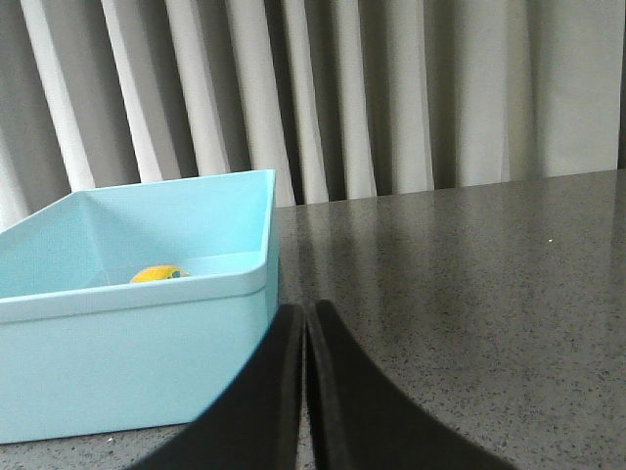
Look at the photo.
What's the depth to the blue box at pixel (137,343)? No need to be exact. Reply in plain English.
28 cm.
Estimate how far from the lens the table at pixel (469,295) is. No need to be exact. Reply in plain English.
About 42 cm.
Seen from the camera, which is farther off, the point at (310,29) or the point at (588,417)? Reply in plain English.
The point at (310,29) is the more distant one.
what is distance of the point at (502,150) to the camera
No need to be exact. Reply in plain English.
The camera is 75 cm from the point at (502,150).
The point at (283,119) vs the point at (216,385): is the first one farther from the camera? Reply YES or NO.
YES
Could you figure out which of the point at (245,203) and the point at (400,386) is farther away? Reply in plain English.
The point at (245,203) sits farther back.
